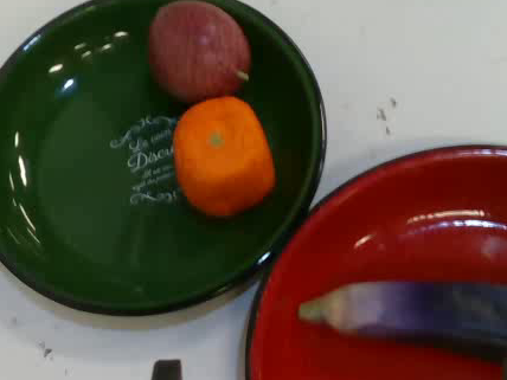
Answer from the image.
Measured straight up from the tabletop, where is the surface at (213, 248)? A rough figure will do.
Approximately 0cm.

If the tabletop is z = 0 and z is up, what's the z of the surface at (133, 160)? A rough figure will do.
Approximately 0cm.

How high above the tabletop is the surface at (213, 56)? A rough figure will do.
Approximately 5cm.

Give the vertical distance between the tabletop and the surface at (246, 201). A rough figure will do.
Approximately 2cm.

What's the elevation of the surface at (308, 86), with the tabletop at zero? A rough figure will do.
Approximately 3cm.

